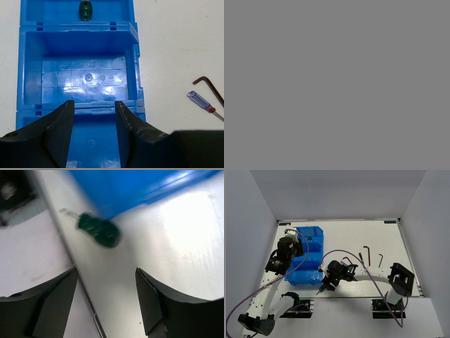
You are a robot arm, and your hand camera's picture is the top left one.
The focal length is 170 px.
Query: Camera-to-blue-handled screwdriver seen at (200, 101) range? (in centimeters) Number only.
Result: 42.6
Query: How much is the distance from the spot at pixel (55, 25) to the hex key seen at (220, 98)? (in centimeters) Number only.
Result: 42.7
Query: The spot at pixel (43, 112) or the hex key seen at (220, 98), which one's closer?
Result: spot at pixel (43, 112)
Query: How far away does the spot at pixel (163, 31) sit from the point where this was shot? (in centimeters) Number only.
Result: 45.8
